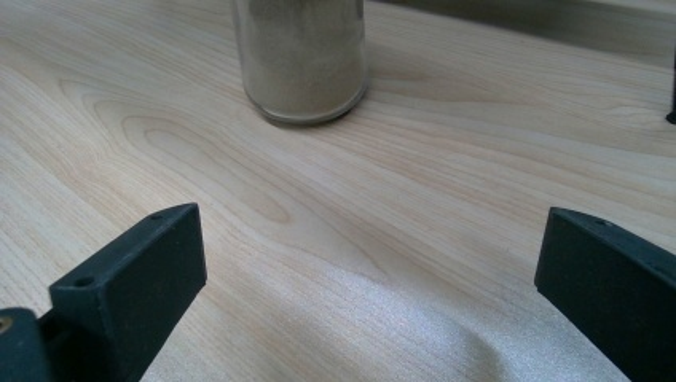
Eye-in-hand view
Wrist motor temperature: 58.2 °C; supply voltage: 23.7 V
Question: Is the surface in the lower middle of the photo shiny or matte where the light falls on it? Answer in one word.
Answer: Shiny

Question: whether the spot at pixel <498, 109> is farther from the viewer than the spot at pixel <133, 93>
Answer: No

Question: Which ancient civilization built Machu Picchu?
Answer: The Inca

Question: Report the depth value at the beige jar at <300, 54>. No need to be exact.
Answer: 13 cm

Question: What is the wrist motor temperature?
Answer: 58.2 °C

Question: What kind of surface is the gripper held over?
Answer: It is over a pale surface with a wood-grain pattern.

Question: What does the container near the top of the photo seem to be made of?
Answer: It seems to be made of clear glass or plastic.

